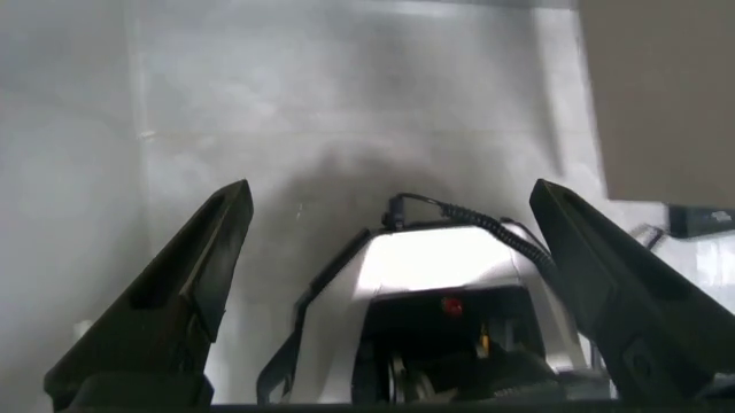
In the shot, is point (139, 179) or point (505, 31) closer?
point (139, 179)

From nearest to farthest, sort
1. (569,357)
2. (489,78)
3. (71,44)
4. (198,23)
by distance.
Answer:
1. (71,44)
2. (569,357)
3. (198,23)
4. (489,78)

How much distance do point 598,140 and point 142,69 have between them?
0.864 m

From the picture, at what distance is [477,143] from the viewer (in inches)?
31.97

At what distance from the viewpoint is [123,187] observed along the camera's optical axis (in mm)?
598

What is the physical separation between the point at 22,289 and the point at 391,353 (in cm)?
42.2

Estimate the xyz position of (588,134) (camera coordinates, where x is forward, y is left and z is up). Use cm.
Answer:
(87.8, -52.8, 17.8)

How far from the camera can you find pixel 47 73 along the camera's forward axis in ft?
1.370

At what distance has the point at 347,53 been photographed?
0.736m

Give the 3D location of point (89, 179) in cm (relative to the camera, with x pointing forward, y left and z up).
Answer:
(49.5, 36.6, 4.0)

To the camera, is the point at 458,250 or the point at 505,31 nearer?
the point at 458,250

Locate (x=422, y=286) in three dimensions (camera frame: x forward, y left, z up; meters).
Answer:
(0.526, -0.080, -0.107)

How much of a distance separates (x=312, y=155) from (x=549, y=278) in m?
0.469

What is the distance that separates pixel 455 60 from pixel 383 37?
162mm

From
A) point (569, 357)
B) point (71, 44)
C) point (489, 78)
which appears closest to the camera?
point (71, 44)

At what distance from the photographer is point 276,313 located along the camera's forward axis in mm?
753

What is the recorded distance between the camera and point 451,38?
78.3cm

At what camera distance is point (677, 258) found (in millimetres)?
987

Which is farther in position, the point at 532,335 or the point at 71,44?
the point at 532,335

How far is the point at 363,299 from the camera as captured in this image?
0.503 m

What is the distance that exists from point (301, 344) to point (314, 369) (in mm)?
37

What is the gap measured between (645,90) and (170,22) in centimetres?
82.8

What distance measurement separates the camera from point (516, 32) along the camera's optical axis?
2.688 feet
